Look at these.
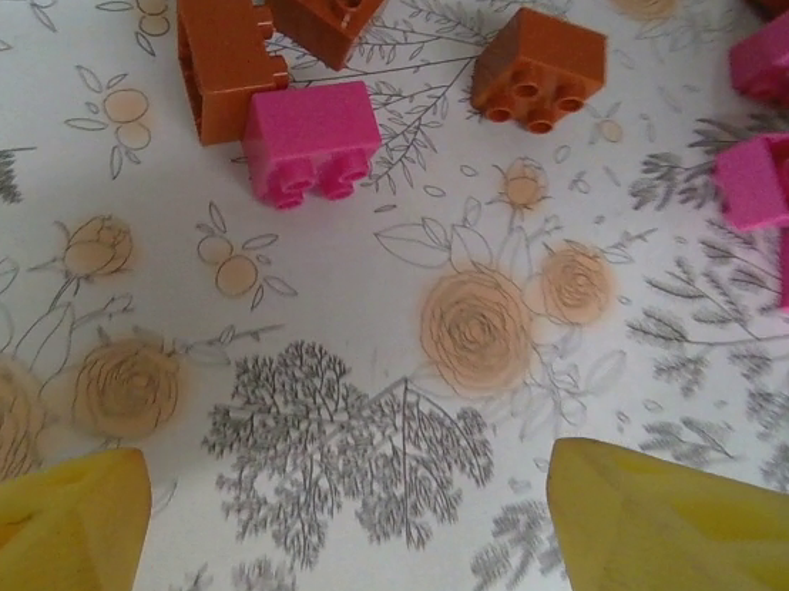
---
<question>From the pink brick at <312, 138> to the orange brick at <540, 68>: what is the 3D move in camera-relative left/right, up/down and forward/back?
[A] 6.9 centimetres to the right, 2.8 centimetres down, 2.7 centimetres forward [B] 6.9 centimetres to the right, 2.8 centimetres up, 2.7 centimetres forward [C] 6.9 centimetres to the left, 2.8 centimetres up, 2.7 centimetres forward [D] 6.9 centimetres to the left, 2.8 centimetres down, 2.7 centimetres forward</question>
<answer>[B]</answer>
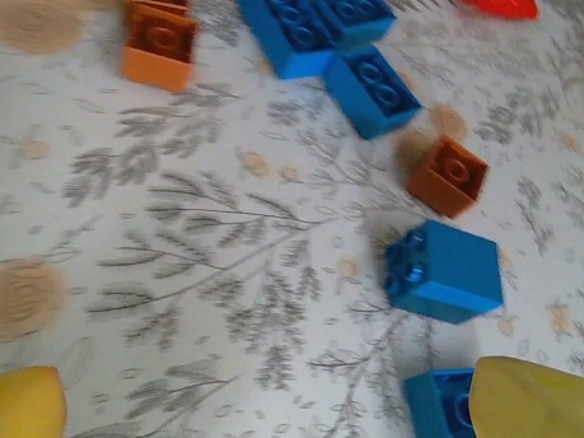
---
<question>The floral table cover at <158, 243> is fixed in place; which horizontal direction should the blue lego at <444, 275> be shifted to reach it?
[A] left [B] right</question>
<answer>[A]</answer>
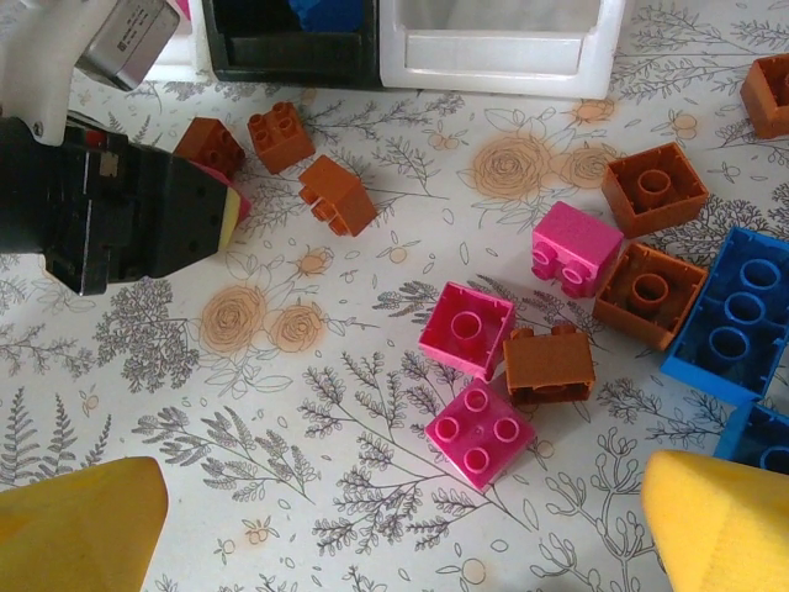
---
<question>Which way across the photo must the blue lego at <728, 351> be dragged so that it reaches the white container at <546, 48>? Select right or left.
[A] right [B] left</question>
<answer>[B]</answer>
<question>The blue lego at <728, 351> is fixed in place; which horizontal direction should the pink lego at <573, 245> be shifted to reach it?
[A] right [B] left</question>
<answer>[A]</answer>
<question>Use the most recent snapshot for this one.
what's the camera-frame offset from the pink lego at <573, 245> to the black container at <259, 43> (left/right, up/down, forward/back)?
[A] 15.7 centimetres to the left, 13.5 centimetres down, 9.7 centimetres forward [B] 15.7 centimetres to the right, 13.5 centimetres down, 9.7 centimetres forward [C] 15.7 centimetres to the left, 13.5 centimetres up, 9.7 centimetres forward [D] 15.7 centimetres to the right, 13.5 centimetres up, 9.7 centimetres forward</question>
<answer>[C]</answer>
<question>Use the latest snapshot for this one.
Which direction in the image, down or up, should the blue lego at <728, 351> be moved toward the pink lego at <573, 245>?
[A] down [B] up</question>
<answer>[B]</answer>
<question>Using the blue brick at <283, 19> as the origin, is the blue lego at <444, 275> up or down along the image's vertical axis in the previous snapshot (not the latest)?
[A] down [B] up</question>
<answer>[A]</answer>
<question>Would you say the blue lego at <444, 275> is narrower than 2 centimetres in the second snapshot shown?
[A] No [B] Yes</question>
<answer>[A]</answer>
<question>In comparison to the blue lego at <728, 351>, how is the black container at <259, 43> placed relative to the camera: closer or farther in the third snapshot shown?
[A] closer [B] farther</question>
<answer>[B]</answer>
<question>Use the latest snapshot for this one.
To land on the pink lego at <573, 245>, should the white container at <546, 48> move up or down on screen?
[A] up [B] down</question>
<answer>[B]</answer>
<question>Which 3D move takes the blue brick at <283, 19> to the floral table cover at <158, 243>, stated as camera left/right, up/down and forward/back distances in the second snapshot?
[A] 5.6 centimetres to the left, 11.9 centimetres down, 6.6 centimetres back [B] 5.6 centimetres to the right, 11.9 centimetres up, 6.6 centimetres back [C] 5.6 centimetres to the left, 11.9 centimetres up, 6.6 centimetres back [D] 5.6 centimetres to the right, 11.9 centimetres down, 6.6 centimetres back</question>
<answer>[A]</answer>
